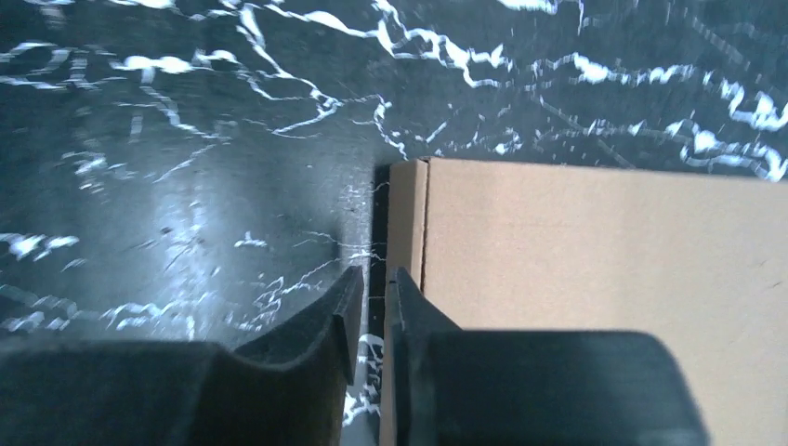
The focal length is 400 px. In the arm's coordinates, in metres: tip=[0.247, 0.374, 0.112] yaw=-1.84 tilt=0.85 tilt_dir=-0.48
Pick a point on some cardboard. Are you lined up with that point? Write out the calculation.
Cardboard: pixel (537, 246)
Spot straight below the gripper: (341, 249)
Gap right in the image: about 0.090 m
Gap up in the image: about 0.005 m
Image right, in the arm's axes = (cos(yaw), sin(yaw)) = (cos(-1.84), sin(-1.84)) = (-0.266, -0.964)
Image up, in the arm's axes = (-sin(yaw), cos(yaw)) = (0.964, -0.266)
Move = gap right * image right + gap up * image up = 0.090 * (-0.266, -0.964) + 0.005 * (0.964, -0.266) = (-0.019, -0.088) m
New position = tip + move = (0.247, 0.374) + (-0.019, -0.088) = (0.228, 0.286) m
Distance to move = sqrt((-0.019)^2 + (-0.088)^2) = 0.090 m
Lined up (within 0.02 m)? 0.090 >= 0.02, so no
